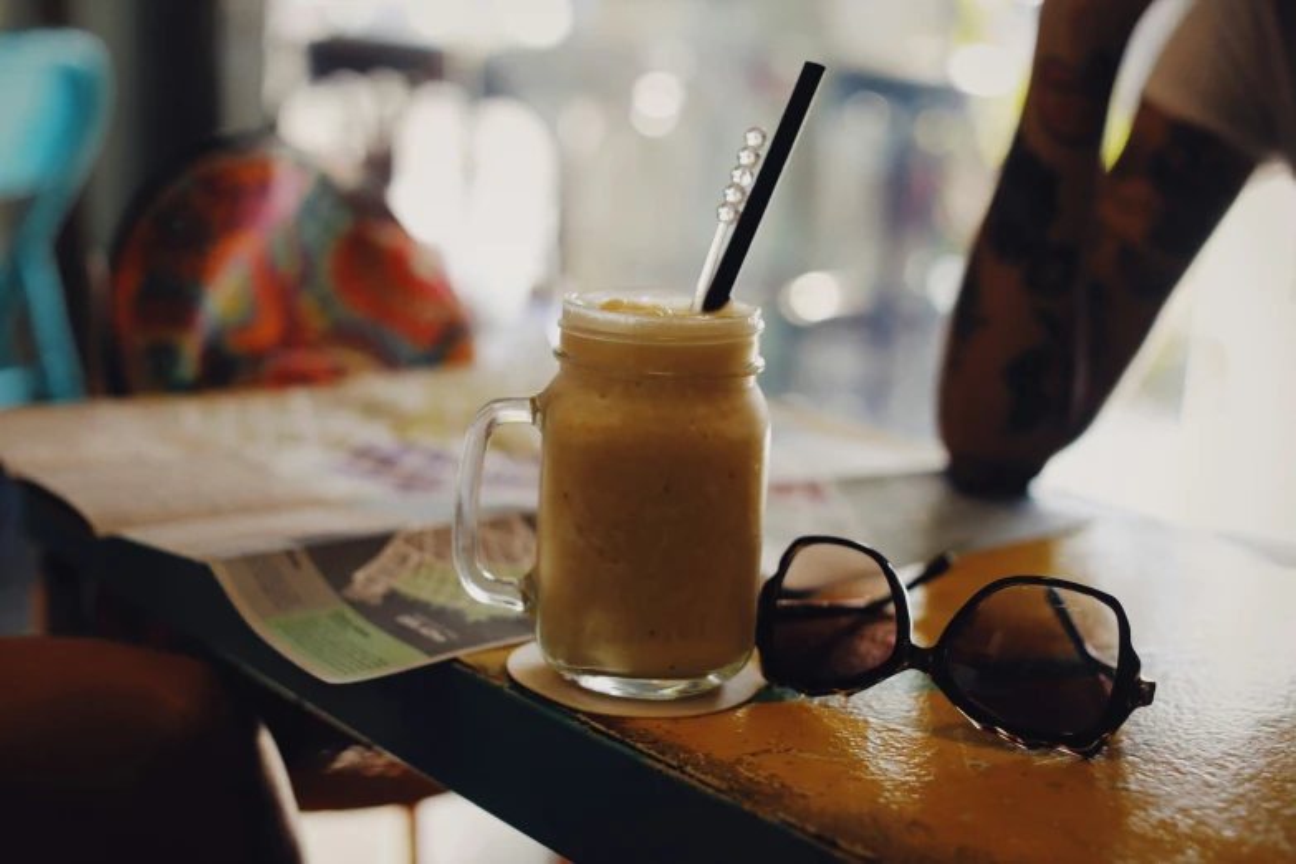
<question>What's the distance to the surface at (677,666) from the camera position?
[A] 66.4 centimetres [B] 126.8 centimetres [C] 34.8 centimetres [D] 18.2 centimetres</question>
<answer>[A] 66.4 centimetres</answer>
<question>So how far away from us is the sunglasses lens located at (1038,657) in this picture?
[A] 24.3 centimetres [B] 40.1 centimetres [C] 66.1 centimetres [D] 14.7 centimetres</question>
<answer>[C] 66.1 centimetres</answer>
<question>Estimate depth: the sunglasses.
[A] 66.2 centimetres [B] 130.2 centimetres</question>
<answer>[A] 66.2 centimetres</answer>
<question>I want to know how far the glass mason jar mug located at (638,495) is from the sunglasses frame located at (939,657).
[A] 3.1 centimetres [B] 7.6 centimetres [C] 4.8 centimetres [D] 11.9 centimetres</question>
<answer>[D] 11.9 centimetres</answer>
